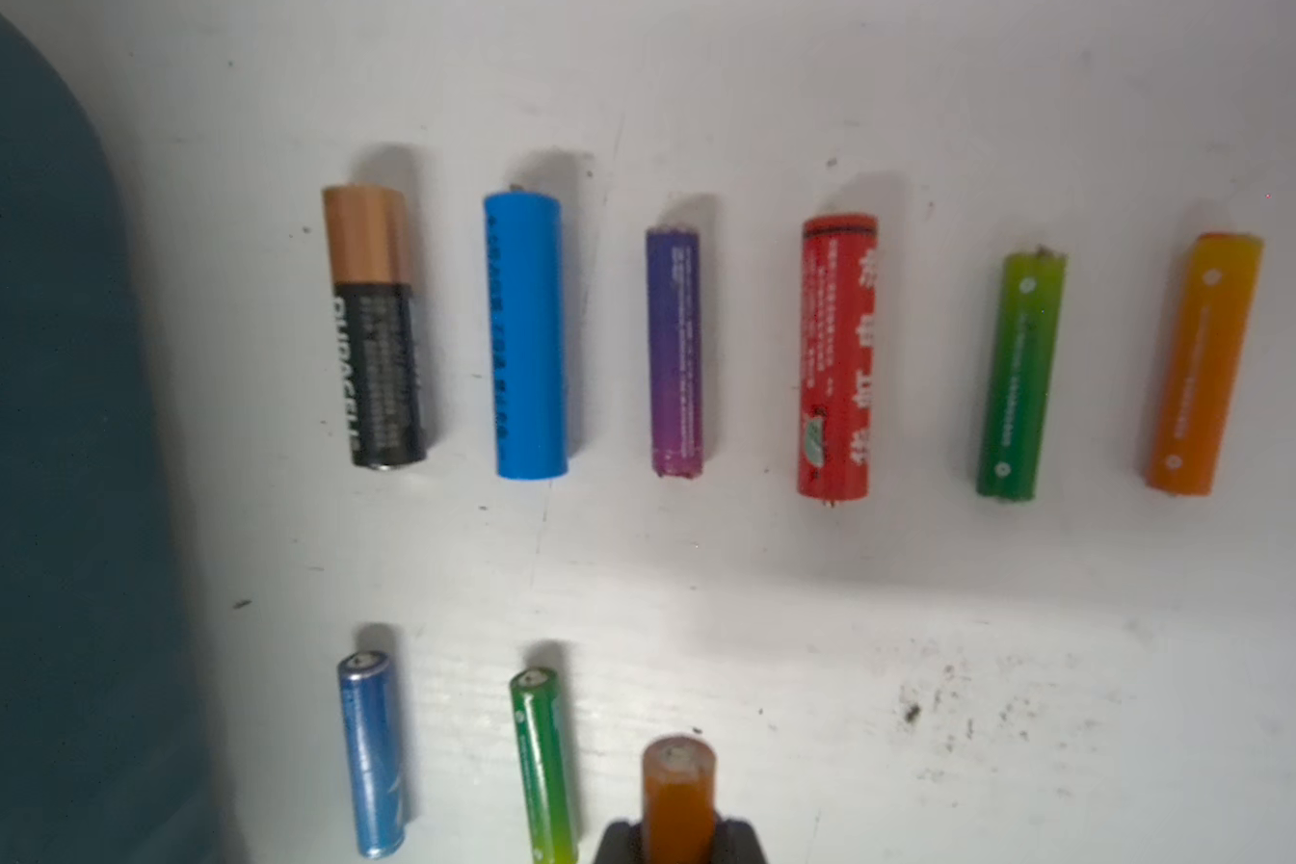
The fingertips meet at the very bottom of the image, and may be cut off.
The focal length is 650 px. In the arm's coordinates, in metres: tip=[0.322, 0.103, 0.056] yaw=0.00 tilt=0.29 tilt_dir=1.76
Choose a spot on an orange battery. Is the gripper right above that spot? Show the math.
Orange battery: at (675, 844)
Going straight down, the gripper lands at: (662, 860)
Error right in the image ≈ 0.002 m
Error up in the image ≈ 0.010 m
Image right, in the arm's axes = (cos(yaw), sin(yaw)) = (cos(0.00), sin(0.00)) = (1.000, 0.000)
Image up, in the arm's axes = (-sin(yaw), cos(yaw)) = (0.000, 1.000)
Move = error right · image right + error up · image up = 0.002 · (1.000, 0.000) + 0.010 · (0.000, 1.000) = (0.002, 0.010) m
Target = tip + move = (0.322, 0.103) + (0.002, 0.010) = (0.324, 0.113) m
Distance to move = √(0.002² + 0.010²) = 0.010 m
Lined up (within 0.02 m)? 0.010 < 0.02, so yes
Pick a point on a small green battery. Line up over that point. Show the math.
Small green battery: at (545, 774)
Going straight down, the gripper lands at: (662, 860)
Error right in the image ≈ -0.027 m
Error up in the image ≈ -0.014 m, after correcting for the viewing angle (in raw pixels, the point is above the landing spot)
Image right, in the arm's axes = (cos(yaw), sin(yaw)) = (cos(0.00), sin(0.00)) = (1.000, 0.000)
Image up, in the arm's axes = (-sin(yaw), cos(yaw)) = (0.000, 1.000)
Move = error right · image right + error up · image up = -0.027 · (1.000, 0.000) + (-0.014) · (0.000, 1.000) = (-0.027, -0.014) m
Target = tip + move = (0.322, 0.103) + (-0.027, -0.014) = (0.295, 0.089) m
Distance to move = √((-0.027)² + (-0.014)²) = 0.030 m
Already lined up (within 0.02 m)? 0.030 ≥ 0.02, so no
